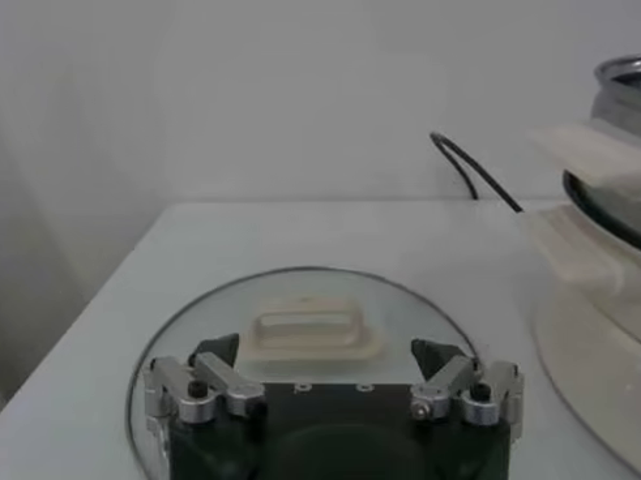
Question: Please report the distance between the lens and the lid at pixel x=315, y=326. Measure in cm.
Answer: Its depth is about 30.7 cm.

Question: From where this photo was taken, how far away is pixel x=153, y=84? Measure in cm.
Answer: It's roughly 55.1 cm from the lens.

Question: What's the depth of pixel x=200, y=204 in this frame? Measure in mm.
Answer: Roughly 620 mm from the viewpoint.

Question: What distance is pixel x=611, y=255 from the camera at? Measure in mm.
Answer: Roughly 245 mm.

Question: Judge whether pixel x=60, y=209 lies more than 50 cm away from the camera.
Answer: Yes.

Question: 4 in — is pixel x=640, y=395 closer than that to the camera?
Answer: No.

